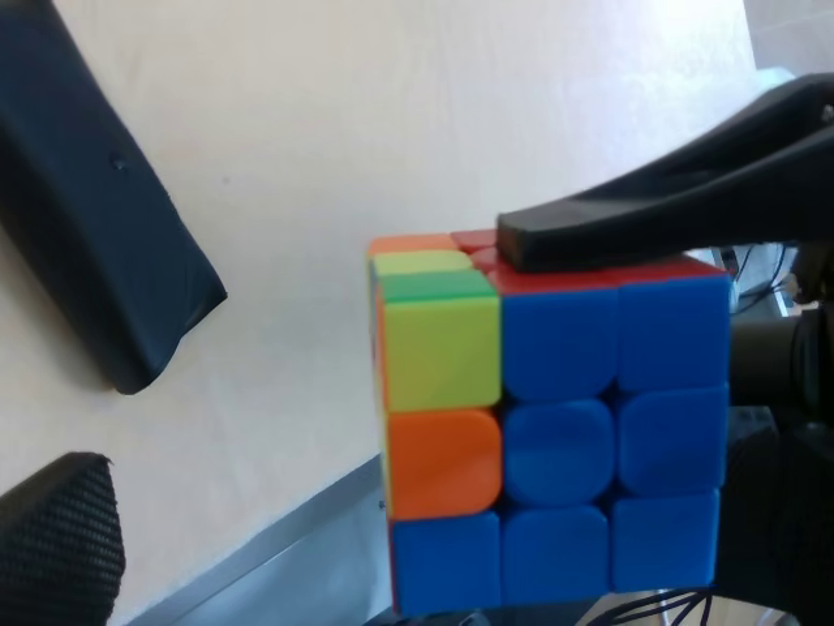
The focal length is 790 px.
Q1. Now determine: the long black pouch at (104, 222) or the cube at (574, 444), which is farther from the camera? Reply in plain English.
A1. Depth comparison of the long black pouch at (104, 222) and the cube at (574, 444): the farther is the long black pouch.

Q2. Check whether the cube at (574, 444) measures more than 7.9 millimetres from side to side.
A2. Yes.

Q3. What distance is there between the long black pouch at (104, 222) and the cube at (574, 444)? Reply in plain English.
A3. The actual distance between the long black pouch at (104, 222) and the cube at (574, 444) is close to 269 millimetres.

